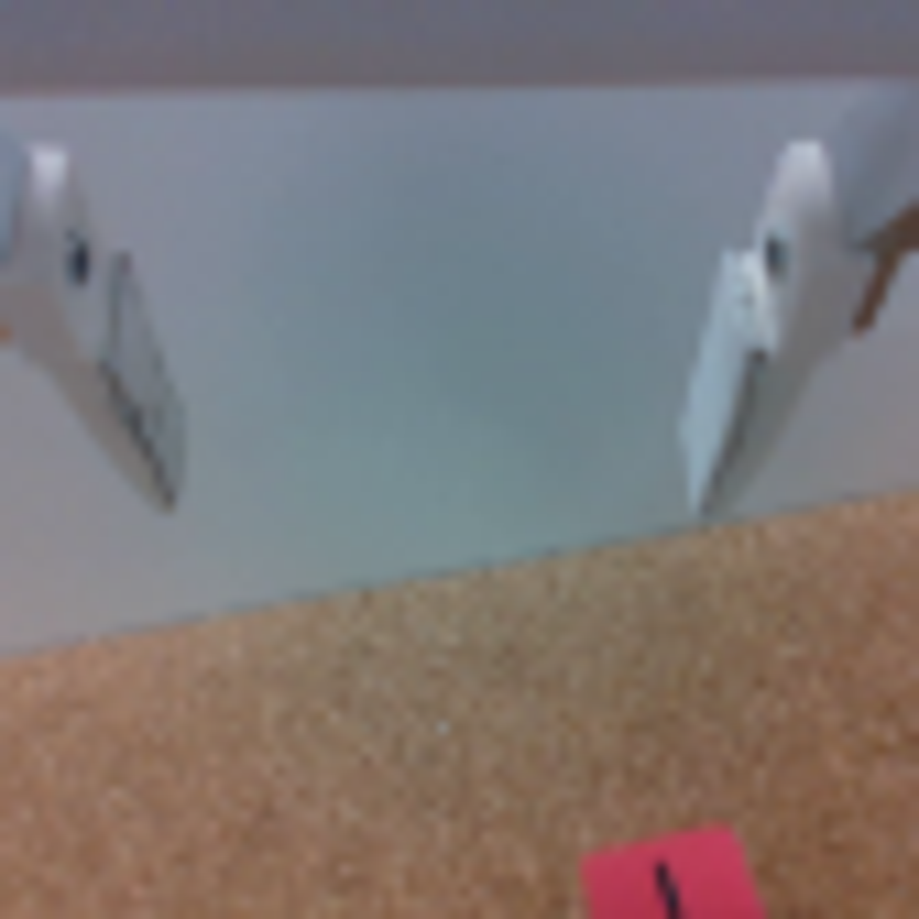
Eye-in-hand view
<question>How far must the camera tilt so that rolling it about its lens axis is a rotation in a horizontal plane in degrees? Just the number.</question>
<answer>61</answer>
